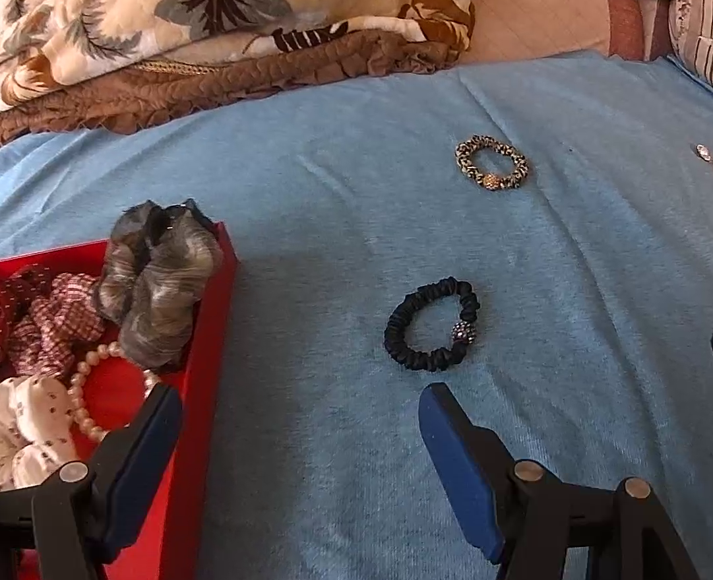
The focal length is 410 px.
the point at [252, 342] observed depth ... 22.5 centimetres
the point at [437, 136] observed depth ... 33.5 centimetres
the point at [555, 113] depth estimate ... 35.1 centimetres
nearer to lens (the point at [328, 97] / the point at [332, 560]) ... the point at [332, 560]
the point at [437, 136] → the point at [188, 253] length ... 24.7 centimetres
camera range to the point at [380, 543] ... 15.3 centimetres
the point at [188, 253] distance from lens ... 18.0 centimetres
